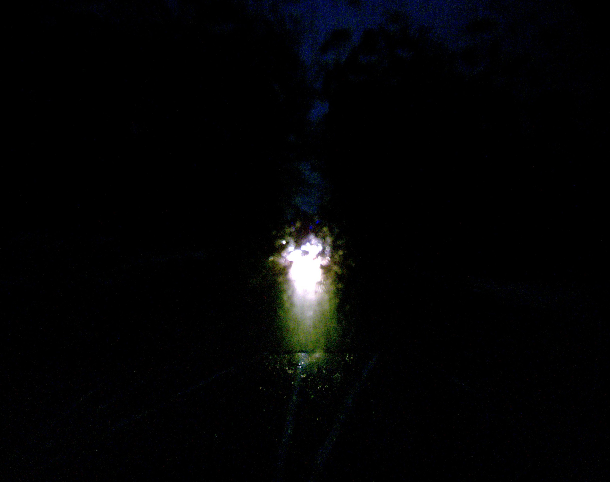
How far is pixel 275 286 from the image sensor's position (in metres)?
8.41

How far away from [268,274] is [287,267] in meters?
4.07

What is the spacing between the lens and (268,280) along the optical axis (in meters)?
9.93

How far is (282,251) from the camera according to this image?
27.3 metres

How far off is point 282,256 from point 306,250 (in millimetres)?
6999

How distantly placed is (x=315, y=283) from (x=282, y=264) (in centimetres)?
743

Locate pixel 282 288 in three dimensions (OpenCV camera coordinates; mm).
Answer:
(-889, 1679, 7916)

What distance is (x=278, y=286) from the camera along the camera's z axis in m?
8.41

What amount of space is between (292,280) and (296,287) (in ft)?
5.38

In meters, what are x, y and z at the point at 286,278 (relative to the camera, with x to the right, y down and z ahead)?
(-0.95, 1.67, 10.17)

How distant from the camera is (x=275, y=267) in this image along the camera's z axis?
13872mm

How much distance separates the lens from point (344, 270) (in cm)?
1262

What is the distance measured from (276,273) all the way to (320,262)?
641cm

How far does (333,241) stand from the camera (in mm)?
71556

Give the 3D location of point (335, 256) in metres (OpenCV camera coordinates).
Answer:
(3.18, 1.41, 23.63)

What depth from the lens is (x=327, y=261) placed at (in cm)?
1859

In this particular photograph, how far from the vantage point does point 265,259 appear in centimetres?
1343
